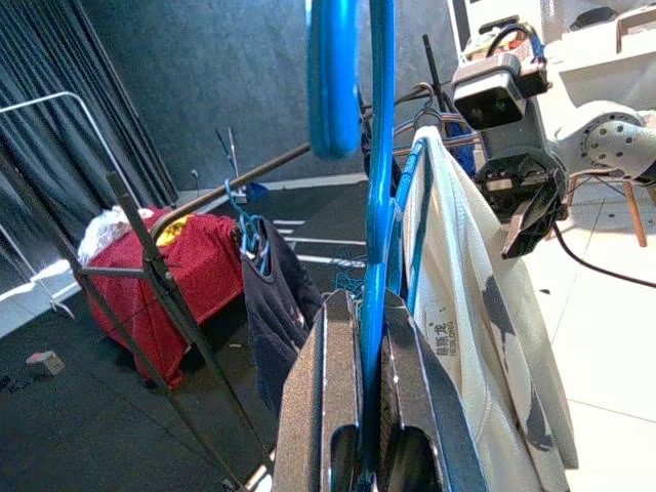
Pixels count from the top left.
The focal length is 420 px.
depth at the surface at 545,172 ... 31cm
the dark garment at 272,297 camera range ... 82cm
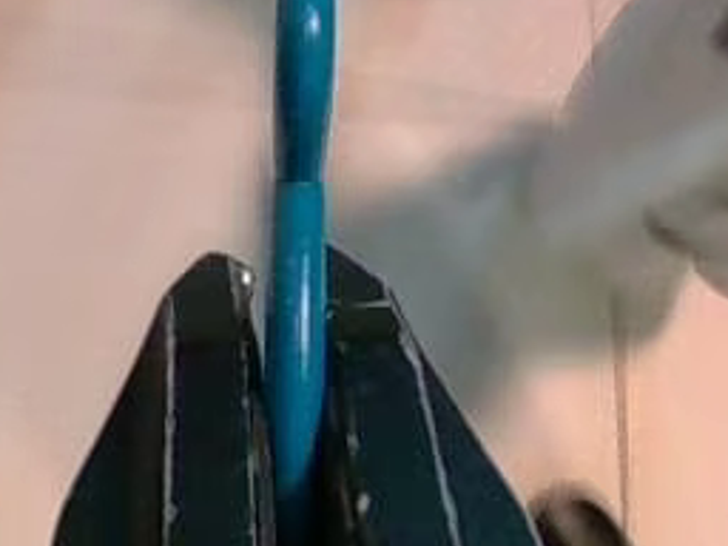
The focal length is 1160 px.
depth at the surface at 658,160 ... 64cm
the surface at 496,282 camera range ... 84cm
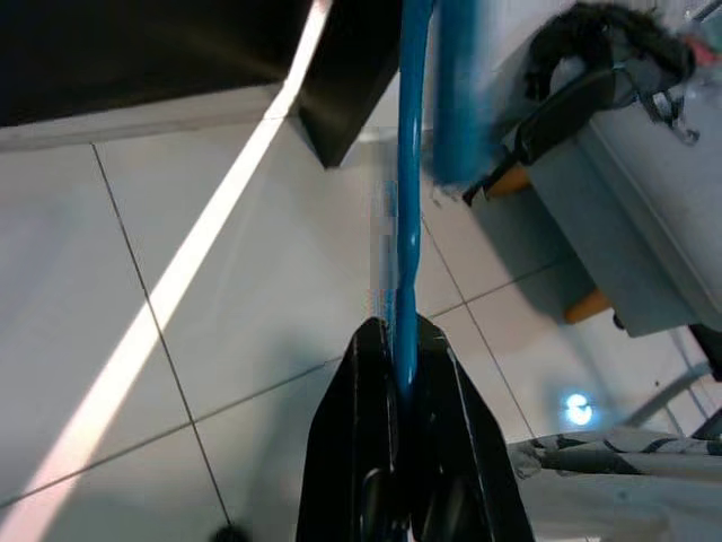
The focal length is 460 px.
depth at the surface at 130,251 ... 75cm
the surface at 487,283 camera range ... 99cm
